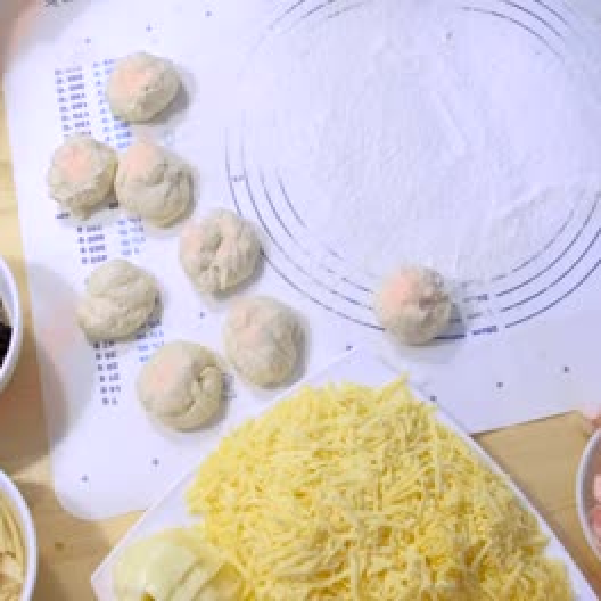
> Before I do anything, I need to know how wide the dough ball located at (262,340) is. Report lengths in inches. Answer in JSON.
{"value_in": 2.4}
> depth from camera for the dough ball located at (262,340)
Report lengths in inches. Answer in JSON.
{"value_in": 40.2}
